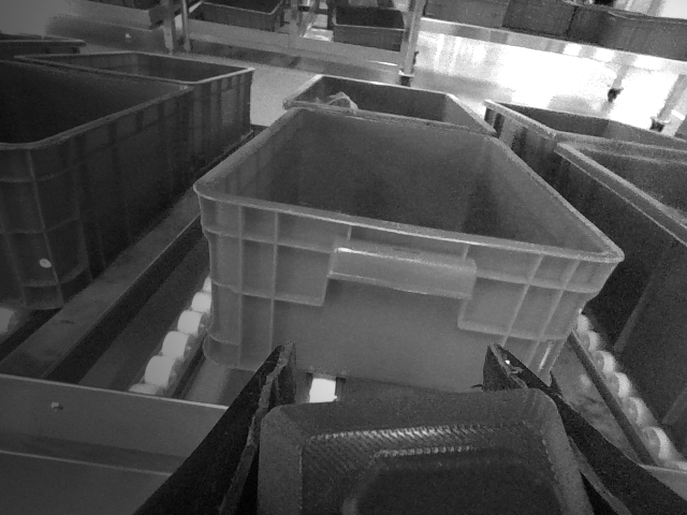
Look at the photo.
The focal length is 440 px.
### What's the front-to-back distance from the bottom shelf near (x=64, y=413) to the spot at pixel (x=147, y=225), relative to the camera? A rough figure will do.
0.25 metres.

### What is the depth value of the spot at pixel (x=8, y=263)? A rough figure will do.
0.39 metres.

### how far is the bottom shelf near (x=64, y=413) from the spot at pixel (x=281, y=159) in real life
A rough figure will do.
0.37 metres.

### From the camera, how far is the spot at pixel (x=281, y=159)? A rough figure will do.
0.56 metres.

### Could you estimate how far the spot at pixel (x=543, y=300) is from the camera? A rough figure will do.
0.32 metres.

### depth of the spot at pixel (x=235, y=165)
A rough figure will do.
0.37 metres.

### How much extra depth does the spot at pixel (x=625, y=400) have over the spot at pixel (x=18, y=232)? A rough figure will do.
0.07 metres.

